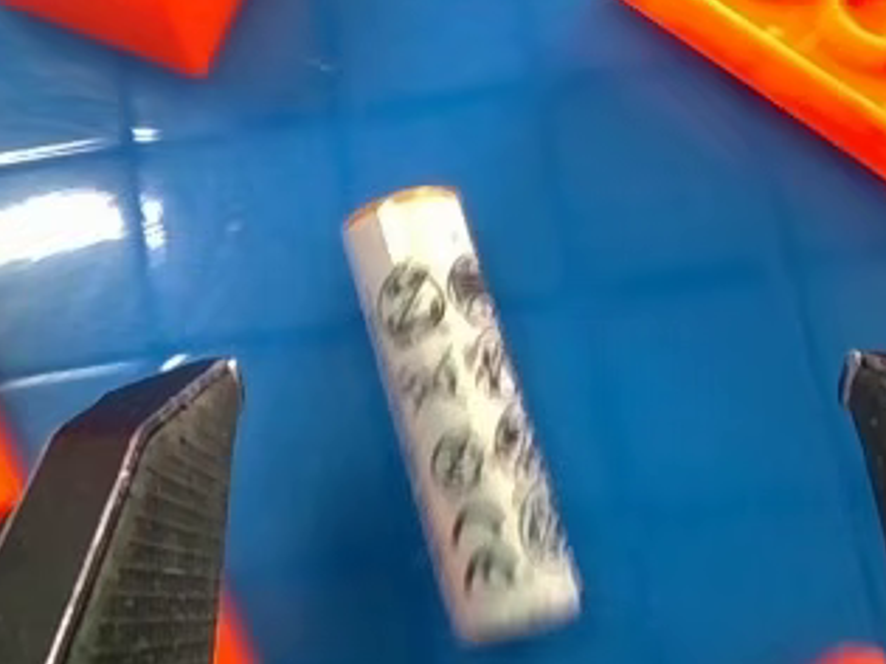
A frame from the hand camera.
Does the battery stretch wider than 3 cm?
A: Yes B: No
-> B
how long the battery is?
A: 2.8 cm B: 1.6 cm C: 4.9 cm D: 1.0 cm
-> C
So how far away from us is the battery in this picture?
A: 11.8 cm B: 7.7 cm C: 18.3 cm D: 28.2 cm
-> A
